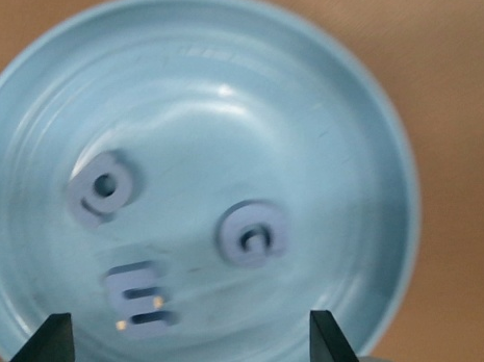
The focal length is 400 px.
| horizontal and vertical gripper correction for the blue plate near 372,129 | 8 centimeters right, then 8 centimeters up |
| the blue plate near 372,129 forward separation from the gripper tips along the gripper's axis | 2 centimeters |
